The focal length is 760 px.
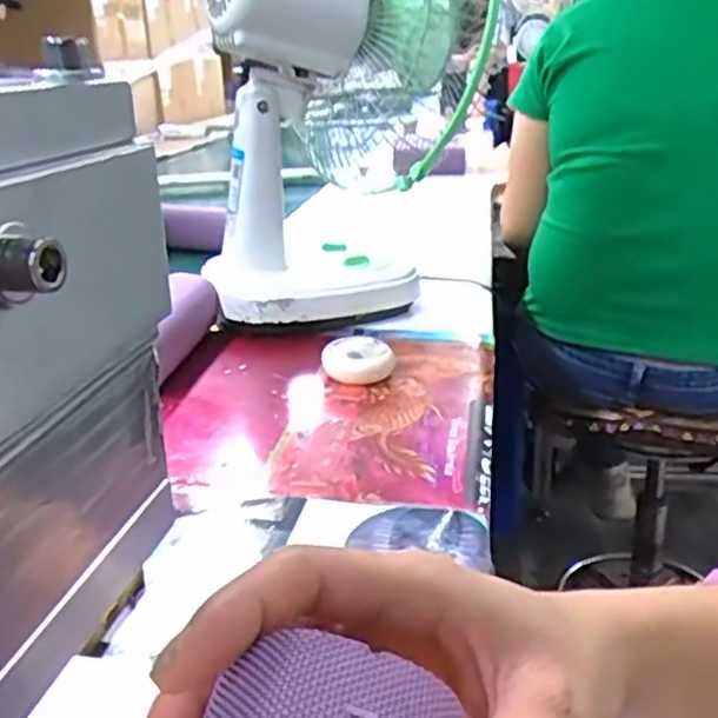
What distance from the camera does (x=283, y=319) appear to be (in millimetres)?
771

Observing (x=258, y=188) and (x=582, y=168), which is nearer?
(x=258, y=188)

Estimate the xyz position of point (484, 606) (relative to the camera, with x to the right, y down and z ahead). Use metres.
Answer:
(0.033, 0.066, 0.202)

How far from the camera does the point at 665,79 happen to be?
0.953 m

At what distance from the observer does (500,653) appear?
195 mm

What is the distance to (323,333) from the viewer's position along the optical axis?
0.785 metres

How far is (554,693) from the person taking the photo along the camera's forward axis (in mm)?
187

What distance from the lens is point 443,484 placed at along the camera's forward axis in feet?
1.706

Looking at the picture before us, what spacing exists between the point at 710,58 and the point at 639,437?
497 mm

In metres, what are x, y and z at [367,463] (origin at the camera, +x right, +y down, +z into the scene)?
(0.006, 0.075, 0.548)

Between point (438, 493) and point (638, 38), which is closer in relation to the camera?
point (438, 493)

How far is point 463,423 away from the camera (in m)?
0.600

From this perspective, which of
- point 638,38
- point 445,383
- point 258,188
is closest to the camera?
point 445,383

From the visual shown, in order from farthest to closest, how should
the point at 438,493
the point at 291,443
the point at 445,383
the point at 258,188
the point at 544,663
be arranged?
1. the point at 258,188
2. the point at 445,383
3. the point at 291,443
4. the point at 438,493
5. the point at 544,663

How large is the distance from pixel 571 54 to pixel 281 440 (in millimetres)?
695

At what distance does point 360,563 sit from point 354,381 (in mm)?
477

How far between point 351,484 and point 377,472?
0.027m

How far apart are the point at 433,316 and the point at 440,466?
1.107 feet

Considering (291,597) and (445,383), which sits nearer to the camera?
(291,597)

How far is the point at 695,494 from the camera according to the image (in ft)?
6.113

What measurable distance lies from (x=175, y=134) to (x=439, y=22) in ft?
7.125

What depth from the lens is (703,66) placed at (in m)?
0.942

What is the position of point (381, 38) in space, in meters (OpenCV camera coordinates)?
(0.023, -0.324, 0.769)
